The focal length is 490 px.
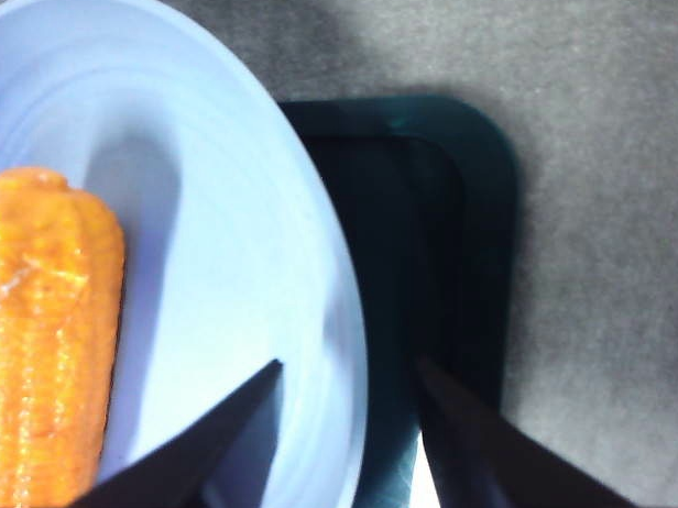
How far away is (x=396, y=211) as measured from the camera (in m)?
0.136

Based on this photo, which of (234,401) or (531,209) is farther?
(531,209)

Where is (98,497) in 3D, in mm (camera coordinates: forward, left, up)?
(68, 33, -33)

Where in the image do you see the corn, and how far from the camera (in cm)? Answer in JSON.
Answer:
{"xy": [47, 345], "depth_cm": 14.2}

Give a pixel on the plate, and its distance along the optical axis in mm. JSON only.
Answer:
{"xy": [240, 245], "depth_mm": 154}

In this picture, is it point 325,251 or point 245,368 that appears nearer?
point 325,251

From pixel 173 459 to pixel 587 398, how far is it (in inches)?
3.84

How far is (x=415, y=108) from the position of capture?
13.0 cm

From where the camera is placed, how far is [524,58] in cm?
12.2

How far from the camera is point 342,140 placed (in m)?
0.141

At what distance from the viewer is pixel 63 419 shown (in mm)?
152

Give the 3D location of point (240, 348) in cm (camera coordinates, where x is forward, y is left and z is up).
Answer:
(15.7, 3.1, -3.0)

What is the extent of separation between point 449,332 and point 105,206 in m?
0.109

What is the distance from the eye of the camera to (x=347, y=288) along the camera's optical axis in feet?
0.376

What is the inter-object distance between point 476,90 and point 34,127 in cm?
15.6

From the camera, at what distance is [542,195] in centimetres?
12.3

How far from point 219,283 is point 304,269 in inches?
1.33

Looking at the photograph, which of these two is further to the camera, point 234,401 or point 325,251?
point 325,251

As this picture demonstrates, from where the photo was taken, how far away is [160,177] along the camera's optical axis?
166 mm
